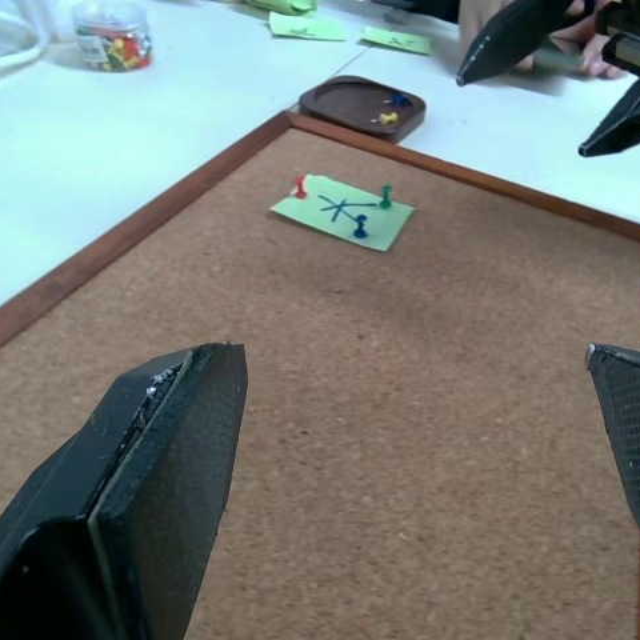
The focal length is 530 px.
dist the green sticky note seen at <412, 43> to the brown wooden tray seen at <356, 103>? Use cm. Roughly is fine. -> Approximately 22 cm.
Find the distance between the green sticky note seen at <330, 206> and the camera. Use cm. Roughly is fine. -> Approximately 32 cm.
